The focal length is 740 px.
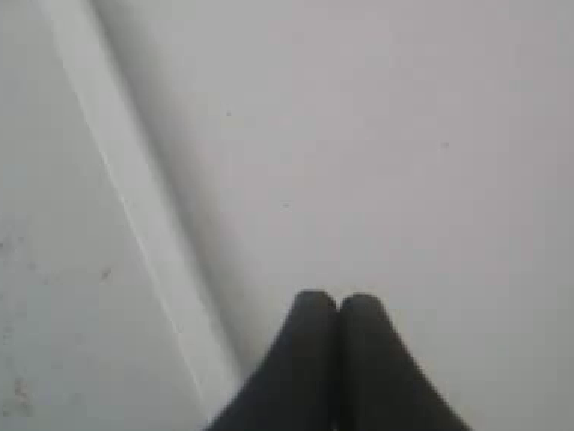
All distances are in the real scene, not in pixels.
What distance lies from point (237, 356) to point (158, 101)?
11.4 centimetres

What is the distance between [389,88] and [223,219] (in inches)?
3.97

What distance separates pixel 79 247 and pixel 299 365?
0.227 metres

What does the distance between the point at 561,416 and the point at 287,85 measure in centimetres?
18.7

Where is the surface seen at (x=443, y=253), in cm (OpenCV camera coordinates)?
(7.0, 1.7, 32.9)

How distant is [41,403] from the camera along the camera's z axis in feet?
0.951

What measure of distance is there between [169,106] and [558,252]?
0.188 meters

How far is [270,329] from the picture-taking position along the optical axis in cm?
31.0

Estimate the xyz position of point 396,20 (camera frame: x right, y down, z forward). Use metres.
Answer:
(0.054, -0.095, 0.354)

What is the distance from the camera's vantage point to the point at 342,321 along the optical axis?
0.107 meters

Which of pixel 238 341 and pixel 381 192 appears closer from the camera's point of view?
pixel 238 341

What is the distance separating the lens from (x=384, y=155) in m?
0.336

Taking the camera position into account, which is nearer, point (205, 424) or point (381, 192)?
point (205, 424)

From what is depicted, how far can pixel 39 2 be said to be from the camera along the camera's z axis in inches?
12.87

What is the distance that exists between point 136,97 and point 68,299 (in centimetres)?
8.9

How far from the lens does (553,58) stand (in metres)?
0.363

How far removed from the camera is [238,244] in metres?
0.316

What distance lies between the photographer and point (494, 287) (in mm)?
328

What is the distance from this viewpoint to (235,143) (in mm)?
326

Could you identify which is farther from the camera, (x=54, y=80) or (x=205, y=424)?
(x=54, y=80)

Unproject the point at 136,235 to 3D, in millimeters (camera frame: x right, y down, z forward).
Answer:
(-61, 8, 309)
